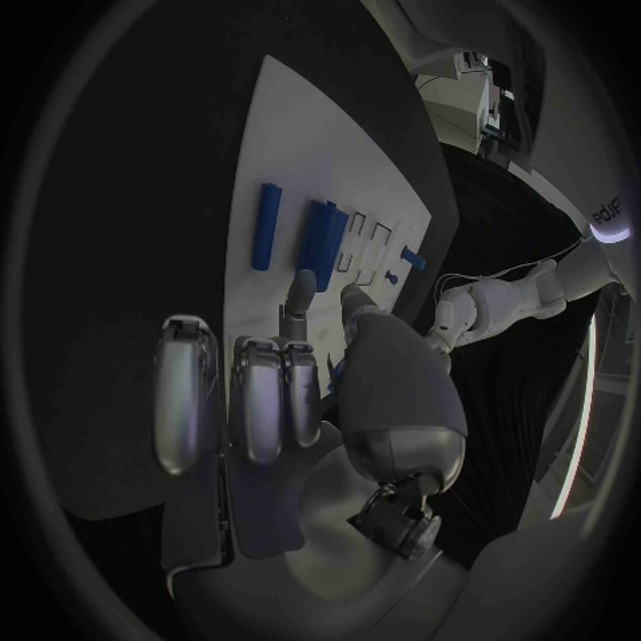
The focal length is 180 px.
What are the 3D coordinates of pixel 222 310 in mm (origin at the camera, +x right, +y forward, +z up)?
(-82, 144, 6)

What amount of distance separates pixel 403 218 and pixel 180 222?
0.290 m

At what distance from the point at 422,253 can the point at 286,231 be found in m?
0.383

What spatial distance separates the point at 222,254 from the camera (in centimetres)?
12.1

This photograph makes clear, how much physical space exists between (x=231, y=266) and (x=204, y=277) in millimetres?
22

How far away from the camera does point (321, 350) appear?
10.14 inches

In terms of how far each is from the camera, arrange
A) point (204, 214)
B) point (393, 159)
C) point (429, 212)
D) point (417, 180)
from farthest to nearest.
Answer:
point (429, 212) → point (417, 180) → point (393, 159) → point (204, 214)

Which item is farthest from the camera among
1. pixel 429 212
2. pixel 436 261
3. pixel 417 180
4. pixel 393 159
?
pixel 436 261

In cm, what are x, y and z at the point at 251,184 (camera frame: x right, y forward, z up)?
(-4.5, 10.6, 7.5)

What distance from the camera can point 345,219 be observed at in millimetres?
135

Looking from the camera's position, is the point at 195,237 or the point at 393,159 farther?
the point at 393,159

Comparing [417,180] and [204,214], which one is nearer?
[204,214]

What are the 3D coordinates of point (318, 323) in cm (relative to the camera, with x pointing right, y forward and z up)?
(0.3, 21.9, -0.4)

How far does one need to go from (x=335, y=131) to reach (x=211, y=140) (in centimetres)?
10.0

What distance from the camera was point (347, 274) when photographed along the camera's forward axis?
20.4 centimetres

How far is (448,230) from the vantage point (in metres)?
0.473

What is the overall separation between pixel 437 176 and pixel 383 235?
0.748 ft

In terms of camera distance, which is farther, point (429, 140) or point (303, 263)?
point (429, 140)

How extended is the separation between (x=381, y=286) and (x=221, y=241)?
0.859 feet

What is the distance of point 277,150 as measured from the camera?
10.4 centimetres

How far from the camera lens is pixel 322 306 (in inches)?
8.92

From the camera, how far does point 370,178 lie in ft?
0.556

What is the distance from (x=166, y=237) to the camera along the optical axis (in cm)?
8.7
